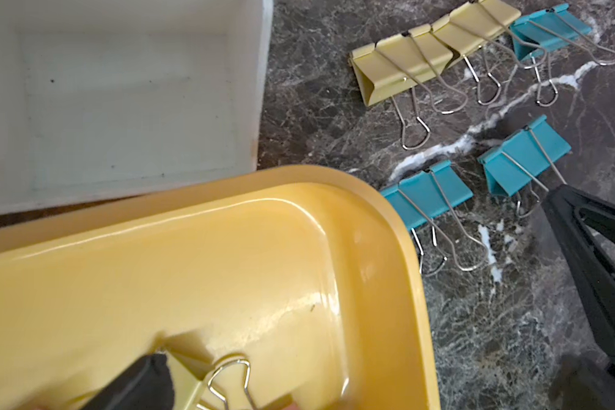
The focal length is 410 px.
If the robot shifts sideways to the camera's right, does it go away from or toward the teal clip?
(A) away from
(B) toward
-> B
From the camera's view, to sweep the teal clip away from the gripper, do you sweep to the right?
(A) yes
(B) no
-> A
